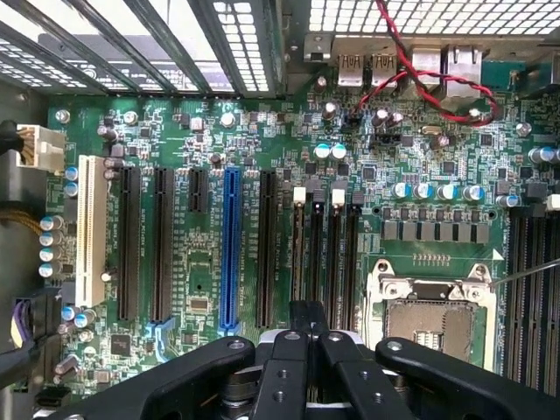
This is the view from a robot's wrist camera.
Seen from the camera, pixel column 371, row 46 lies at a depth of 173 millimetres.
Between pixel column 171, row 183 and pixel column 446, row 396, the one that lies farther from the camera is pixel column 171, row 183.
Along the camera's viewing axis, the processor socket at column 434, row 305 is 199 millimetres out.
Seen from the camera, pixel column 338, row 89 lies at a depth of 194 millimetres.
